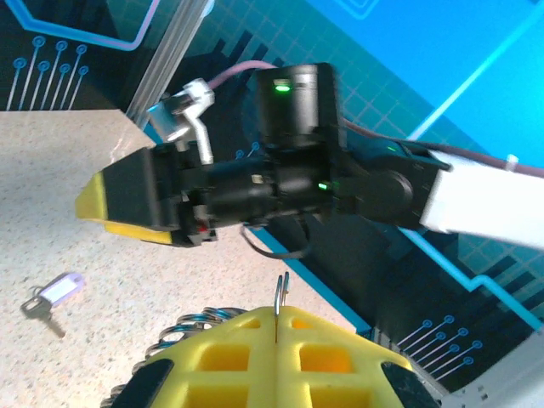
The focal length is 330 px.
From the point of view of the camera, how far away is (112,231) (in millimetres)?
286

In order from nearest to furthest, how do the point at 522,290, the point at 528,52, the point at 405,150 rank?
1. the point at 405,150
2. the point at 528,52
3. the point at 522,290

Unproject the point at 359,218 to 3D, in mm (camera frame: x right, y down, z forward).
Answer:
(180, 31, 676)

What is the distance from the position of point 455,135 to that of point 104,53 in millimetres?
648

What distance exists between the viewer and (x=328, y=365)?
0.072 meters

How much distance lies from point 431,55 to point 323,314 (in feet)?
1.655

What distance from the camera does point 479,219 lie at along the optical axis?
25.2 cm

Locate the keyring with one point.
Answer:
[280, 296]

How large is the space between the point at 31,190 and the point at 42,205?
28 millimetres

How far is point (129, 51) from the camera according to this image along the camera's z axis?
641 millimetres

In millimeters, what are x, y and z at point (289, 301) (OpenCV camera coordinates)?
(32, 180, 608)

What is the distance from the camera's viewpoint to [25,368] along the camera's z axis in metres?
0.303

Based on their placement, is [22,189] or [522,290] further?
[522,290]

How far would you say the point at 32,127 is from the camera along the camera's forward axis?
20.98 inches

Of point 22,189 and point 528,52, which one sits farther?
point 528,52

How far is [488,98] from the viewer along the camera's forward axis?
1.791 ft

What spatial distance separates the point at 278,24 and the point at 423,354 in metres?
0.743

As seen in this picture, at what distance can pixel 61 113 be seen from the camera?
60.4cm
